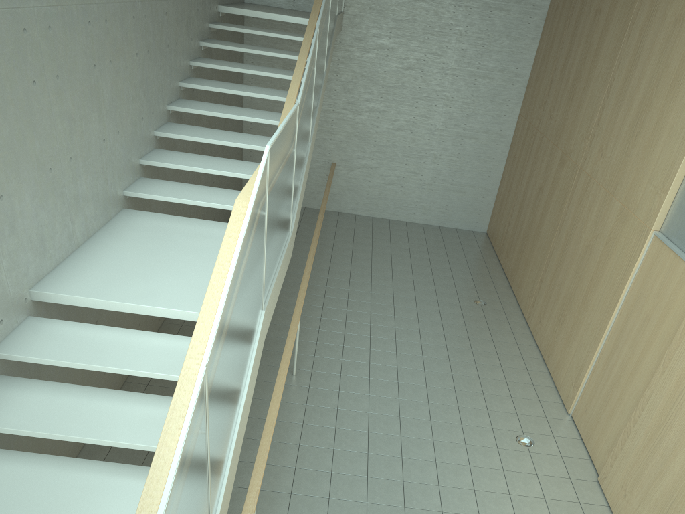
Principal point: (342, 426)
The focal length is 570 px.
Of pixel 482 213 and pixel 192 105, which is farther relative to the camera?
pixel 482 213

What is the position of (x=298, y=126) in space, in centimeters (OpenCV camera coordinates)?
(-36, -244, 461)

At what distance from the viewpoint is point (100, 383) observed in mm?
5125

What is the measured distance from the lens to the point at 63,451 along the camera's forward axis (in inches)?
179

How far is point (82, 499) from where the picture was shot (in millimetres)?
3010

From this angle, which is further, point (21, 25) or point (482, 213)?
point (482, 213)

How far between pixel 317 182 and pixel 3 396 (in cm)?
850

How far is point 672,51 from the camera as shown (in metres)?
5.03

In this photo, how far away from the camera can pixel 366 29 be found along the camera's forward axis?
29.7 ft

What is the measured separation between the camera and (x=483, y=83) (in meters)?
9.42

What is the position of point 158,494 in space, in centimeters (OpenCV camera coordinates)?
(-71, 26, 220)

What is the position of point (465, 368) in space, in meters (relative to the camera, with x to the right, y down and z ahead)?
(1.47, -0.70, 6.78)

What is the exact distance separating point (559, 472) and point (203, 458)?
4017 millimetres

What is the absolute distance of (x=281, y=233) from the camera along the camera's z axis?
4374 millimetres

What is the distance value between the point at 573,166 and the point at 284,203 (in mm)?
4485

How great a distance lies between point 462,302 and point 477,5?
4.75m

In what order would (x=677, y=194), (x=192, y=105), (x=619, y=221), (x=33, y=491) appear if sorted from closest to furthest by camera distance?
(x=33, y=491) → (x=677, y=194) → (x=619, y=221) → (x=192, y=105)

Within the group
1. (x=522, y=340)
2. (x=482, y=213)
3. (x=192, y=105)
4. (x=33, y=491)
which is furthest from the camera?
(x=482, y=213)

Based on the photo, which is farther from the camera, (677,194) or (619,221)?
(619,221)

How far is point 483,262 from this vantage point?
965 cm

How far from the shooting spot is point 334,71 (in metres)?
9.43

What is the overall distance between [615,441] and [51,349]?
4677mm

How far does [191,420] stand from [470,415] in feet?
14.2
